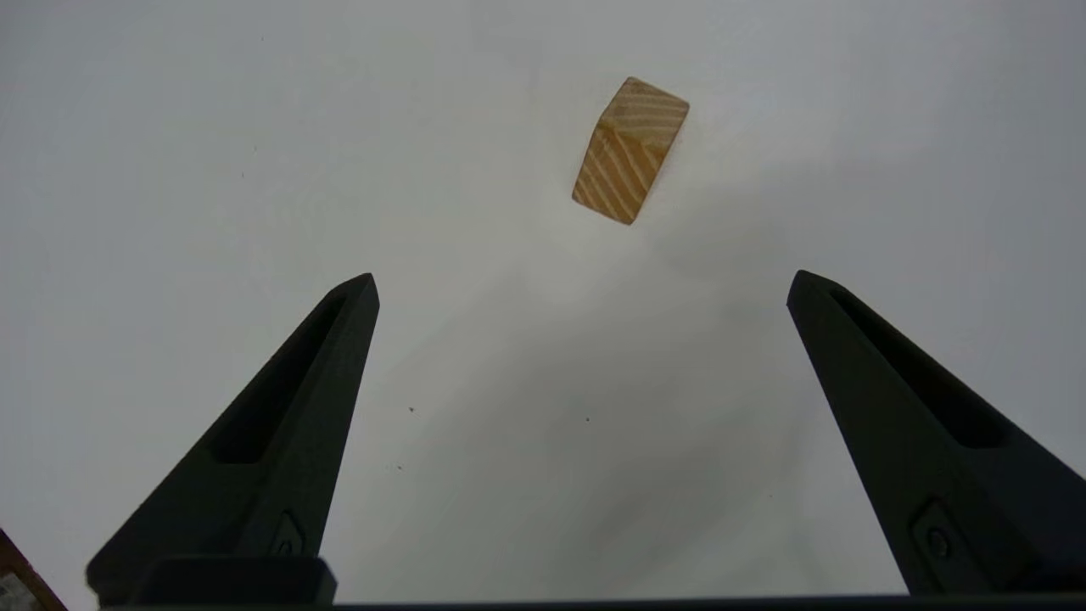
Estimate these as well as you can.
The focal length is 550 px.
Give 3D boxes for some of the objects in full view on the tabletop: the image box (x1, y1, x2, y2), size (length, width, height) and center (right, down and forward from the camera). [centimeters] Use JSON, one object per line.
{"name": "wooden block", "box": [573, 77, 689, 225], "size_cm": [4.7, 2.5, 2.4], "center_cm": [3.0, -5.4, 18.8]}

